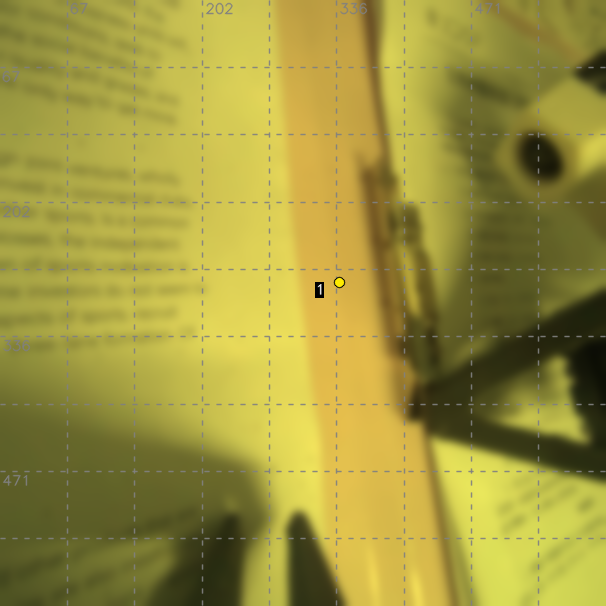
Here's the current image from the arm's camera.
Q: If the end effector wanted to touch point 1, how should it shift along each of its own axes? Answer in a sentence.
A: For the jaws to reach point 1, they need to travel 2.8 cm right, 4.3 cm up and 5.9 cm forward.
